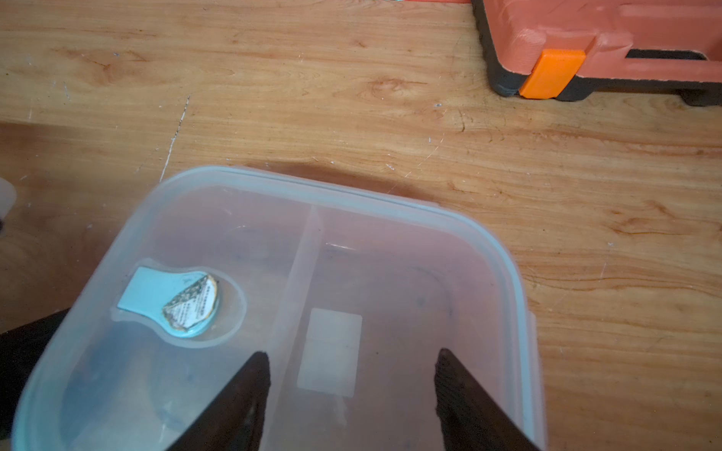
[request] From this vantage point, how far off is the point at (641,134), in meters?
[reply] Its depth is about 0.238 meters.
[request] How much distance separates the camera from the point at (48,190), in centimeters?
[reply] The point at (48,190) sits about 21.5 centimeters away.
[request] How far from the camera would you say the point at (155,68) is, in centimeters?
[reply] Looks like 27.9 centimeters.
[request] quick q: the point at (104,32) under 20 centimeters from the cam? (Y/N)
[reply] N.
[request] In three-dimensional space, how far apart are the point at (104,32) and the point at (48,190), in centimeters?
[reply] My estimate is 22.5 centimeters.
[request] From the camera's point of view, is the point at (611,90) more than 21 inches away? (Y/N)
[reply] N.
